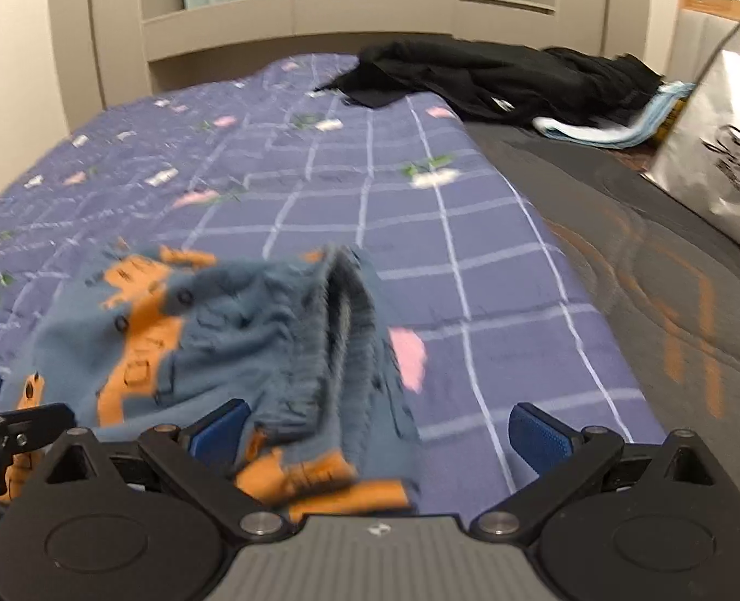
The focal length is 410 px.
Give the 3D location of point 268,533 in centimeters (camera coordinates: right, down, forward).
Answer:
(-1.6, 3.6, 5.3)

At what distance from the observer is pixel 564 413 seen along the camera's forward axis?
6.96 inches

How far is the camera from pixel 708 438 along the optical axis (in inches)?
7.30

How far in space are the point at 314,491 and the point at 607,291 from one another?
30.0cm

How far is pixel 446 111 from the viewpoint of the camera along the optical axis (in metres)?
0.547

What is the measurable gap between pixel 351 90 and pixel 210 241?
0.538 metres

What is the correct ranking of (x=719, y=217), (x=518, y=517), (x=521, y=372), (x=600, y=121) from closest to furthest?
(x=518, y=517) < (x=521, y=372) < (x=719, y=217) < (x=600, y=121)

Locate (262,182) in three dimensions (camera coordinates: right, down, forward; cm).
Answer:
(-11.3, -12.4, 40.2)

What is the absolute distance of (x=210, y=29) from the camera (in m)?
1.351

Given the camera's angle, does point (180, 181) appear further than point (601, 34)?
No

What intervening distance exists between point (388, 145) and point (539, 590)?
0.490 m

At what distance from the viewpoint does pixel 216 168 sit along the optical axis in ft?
1.448

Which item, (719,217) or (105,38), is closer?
(719,217)

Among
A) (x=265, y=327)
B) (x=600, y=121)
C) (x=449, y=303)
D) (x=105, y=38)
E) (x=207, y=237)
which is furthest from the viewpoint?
(x=105, y=38)

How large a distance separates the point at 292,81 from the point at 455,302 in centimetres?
85.1

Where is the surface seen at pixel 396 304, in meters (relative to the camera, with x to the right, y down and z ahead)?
(0.016, 0.002, 0.253)

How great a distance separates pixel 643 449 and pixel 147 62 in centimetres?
204.7

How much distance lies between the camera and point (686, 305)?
0.958ft

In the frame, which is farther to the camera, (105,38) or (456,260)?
(105,38)

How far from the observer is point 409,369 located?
212mm

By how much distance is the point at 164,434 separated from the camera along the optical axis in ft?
0.273

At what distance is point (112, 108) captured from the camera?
1032mm

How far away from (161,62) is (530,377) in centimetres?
200.8
